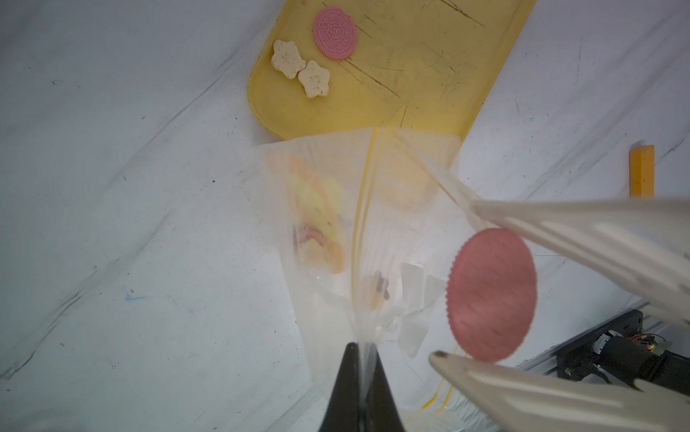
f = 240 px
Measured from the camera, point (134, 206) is twenty-one centimetres away.
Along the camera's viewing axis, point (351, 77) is twenty-four centimetres out.
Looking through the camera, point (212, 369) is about twenty-six centimetres away.
